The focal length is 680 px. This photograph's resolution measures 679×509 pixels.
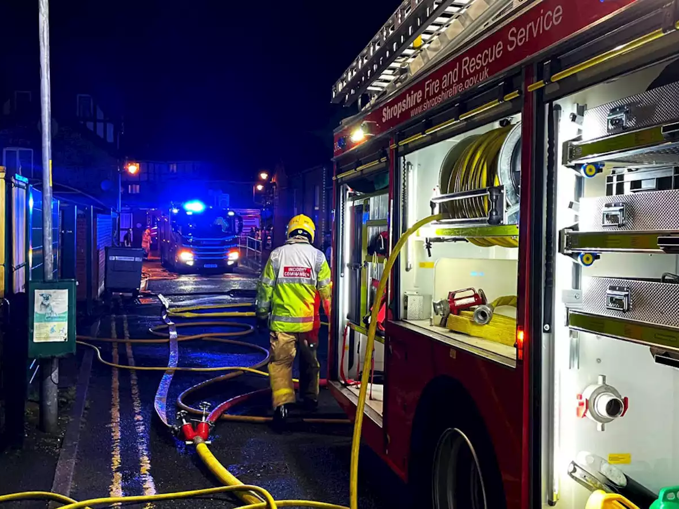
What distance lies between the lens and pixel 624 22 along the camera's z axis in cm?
220

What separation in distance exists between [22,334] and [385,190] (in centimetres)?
360

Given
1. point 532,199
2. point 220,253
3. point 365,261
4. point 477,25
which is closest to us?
point 532,199

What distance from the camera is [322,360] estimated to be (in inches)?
397

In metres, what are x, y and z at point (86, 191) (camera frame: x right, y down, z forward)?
(-10.93, -2.73, 29.28)

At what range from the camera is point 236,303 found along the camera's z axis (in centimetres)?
1578

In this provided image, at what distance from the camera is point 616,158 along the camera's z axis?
254 centimetres

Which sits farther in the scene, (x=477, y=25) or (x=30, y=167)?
(x=30, y=167)

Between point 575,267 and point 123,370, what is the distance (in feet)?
25.0

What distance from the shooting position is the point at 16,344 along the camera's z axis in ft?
19.9

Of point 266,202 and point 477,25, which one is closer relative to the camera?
point 477,25

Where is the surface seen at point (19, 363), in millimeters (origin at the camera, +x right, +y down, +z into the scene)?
(-2875, 978, 6095)

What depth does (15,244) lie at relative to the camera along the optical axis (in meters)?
6.09

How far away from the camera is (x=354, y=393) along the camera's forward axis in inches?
224

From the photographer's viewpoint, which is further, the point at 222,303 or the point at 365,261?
the point at 222,303

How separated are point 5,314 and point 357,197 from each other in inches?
126

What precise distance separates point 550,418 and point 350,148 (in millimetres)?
3250

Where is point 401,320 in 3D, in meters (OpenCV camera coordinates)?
(0.40, 0.42, 4.32)

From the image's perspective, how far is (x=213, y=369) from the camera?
8.72 meters

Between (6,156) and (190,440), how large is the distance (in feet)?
82.2

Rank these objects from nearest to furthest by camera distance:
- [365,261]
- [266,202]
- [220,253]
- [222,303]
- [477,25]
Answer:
[477,25] < [365,261] < [222,303] < [220,253] < [266,202]

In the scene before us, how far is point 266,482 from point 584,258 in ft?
10.8

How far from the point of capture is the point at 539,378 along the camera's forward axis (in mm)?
2647
